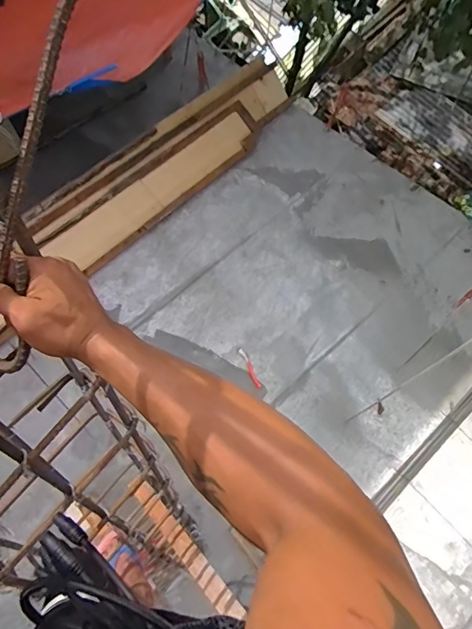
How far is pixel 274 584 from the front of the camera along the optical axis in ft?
0.714

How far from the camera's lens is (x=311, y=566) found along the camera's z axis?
21.9 centimetres

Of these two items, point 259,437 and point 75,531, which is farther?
point 75,531

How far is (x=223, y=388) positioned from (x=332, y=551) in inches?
5.08

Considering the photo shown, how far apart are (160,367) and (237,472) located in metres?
0.096

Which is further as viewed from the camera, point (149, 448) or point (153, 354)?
point (149, 448)

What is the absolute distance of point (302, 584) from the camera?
0.692ft

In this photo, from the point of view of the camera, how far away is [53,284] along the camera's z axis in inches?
14.04

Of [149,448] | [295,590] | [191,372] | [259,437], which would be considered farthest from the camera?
[149,448]

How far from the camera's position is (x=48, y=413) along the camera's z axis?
6.672 feet

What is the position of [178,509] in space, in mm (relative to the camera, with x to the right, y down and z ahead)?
(-169, 570, 1388)

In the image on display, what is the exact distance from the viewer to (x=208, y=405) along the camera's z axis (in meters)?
0.321

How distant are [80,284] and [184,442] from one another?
159mm

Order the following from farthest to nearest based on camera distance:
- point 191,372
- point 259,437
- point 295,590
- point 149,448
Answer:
point 149,448
point 191,372
point 259,437
point 295,590

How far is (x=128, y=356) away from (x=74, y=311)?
0.193ft

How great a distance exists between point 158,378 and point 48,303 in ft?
0.341

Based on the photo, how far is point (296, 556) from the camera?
0.745 ft

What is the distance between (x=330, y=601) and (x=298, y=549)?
0.033 m

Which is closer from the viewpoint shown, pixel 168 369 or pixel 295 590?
pixel 295 590

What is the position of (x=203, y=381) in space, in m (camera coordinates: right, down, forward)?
(-0.024, 0.048, 0.335)

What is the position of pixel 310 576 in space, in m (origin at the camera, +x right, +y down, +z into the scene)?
(0.033, 0.115, 0.213)

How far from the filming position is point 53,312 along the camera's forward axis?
35.2 centimetres

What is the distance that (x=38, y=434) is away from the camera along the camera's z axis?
2.045 metres
